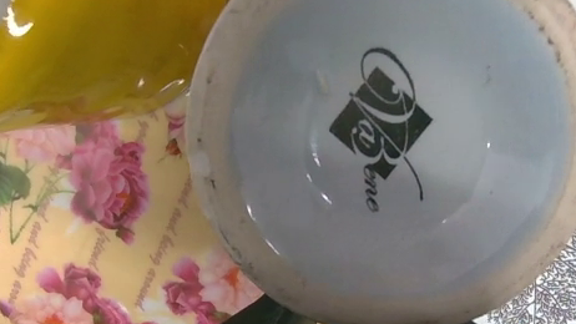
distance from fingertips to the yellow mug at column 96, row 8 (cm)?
9.5 cm from the fingertips.
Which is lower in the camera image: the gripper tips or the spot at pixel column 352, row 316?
In the camera image, the spot at pixel column 352, row 316 appears lower than the gripper tips.
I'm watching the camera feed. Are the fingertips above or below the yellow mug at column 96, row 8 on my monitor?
In the picture, the fingertips are below the yellow mug at column 96, row 8.
